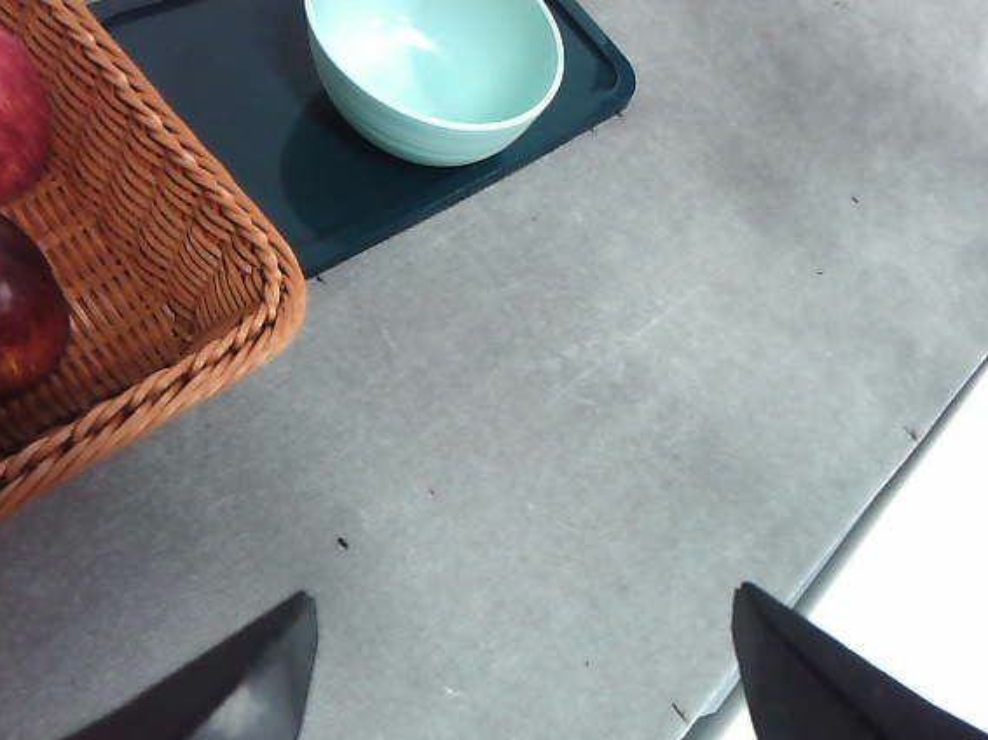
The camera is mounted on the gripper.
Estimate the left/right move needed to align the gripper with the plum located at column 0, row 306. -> Around 6.5 in left.
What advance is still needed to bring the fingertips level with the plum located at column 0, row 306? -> Something like 5.5 in.
